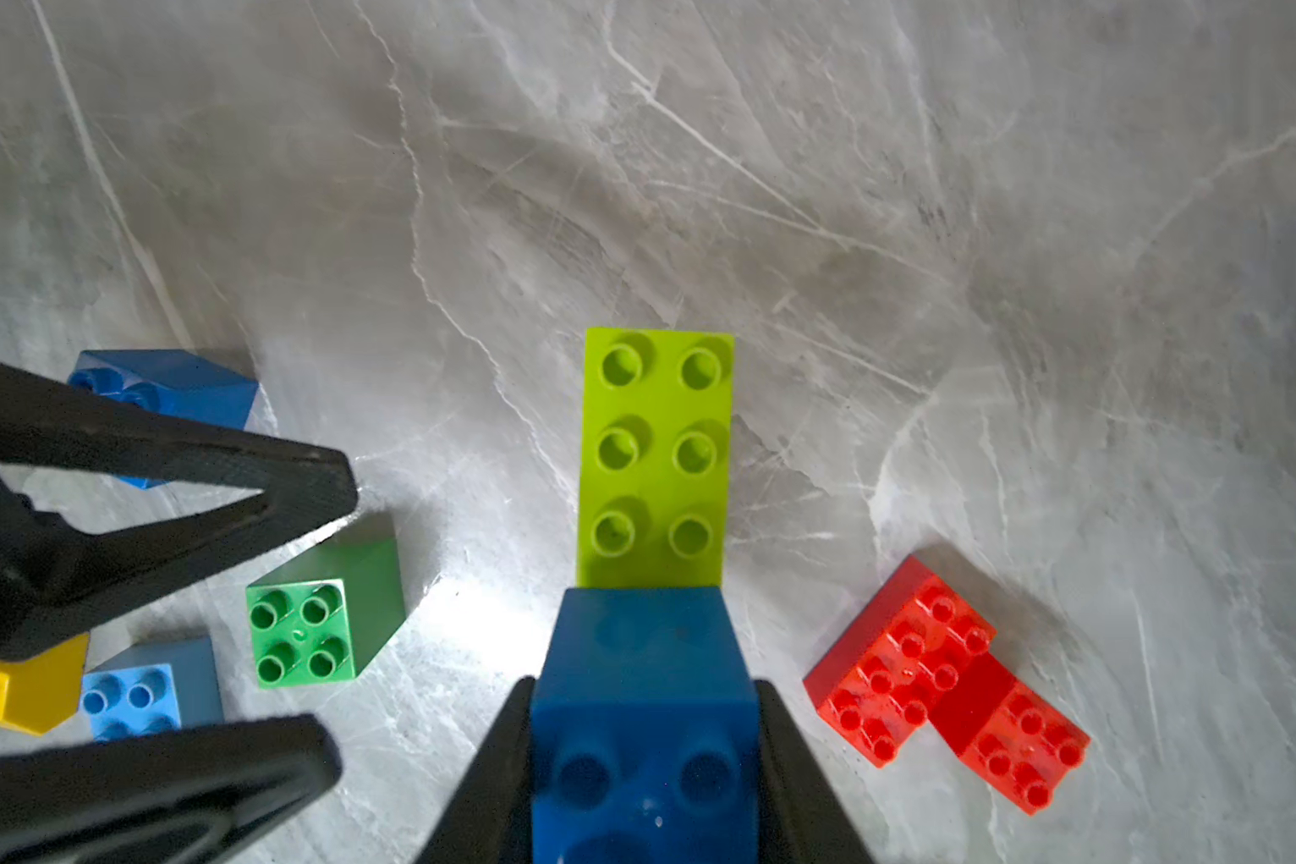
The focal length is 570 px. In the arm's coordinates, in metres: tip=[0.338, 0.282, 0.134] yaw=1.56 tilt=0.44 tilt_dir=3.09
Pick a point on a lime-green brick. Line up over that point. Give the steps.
Lime-green brick: at (658, 453)
Spot straight below the gripper: (648, 713)
Gap right in the image: about 0.003 m
Gap up in the image: about 0.038 m
Image right, in the arm's axes = (cos(yaw), sin(yaw)) = (cos(1.56), sin(1.56)) = (0.011, 1.000)
Image up, in the arm's axes = (-sin(yaw), cos(yaw)) = (-1.000, 0.011)
Move = gap right * image right + gap up * image up = 0.003 * (0.011, 1.000) + 0.038 * (-1.000, 0.011) = (-0.038, 0.003) m
Goal = tip + move = (0.338, 0.282) + (-0.038, 0.003) = (0.300, 0.285) m
Distance to move = sqrt((-0.038)^2 + 0.003^2) = 0.038 m
Already lined up (within 0.02 m)? 0.038 >= 0.02, so no
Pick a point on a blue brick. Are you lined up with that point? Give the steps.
Blue brick: at (639, 637)
Spot straight below the gripper: (648, 713)
Gap right in the image: about -0.001 m
Gap up in the image: about 0.012 m
Image right, in the arm's axes = (cos(yaw), sin(yaw)) = (cos(1.56), sin(1.56)) = (0.011, 1.000)
Image up, in the arm's axes = (-sin(yaw), cos(yaw)) = (-1.000, 0.011)
Move = gap right * image right + gap up * image up = -0.001 * (0.011, 1.000) + 0.012 * (-1.000, 0.011) = (-0.012, -0.001) m
Goal = tip + move = (0.338, 0.282) + (-0.012, -0.001) = (0.326, 0.281) m
Distance to move = sqrt((-0.012)^2 + (-0.001)^2) = 0.012 m
Lined up (within 0.02 m)? 0.012 < 0.02, so yes
